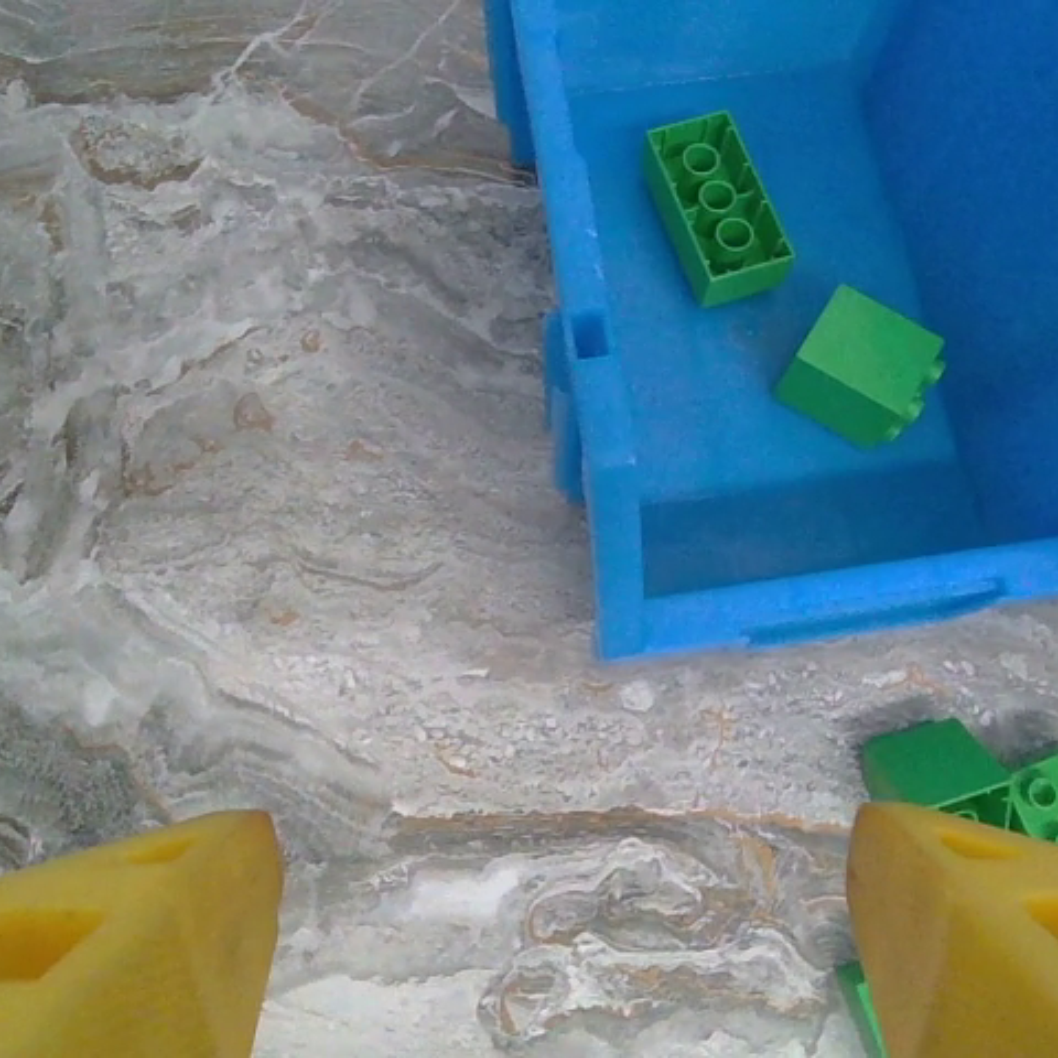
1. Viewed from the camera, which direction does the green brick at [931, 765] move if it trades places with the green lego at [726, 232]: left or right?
Left.
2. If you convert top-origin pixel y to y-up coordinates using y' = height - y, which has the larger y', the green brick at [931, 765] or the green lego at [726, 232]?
The green lego.
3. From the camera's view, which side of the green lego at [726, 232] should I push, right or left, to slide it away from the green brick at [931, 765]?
Right.
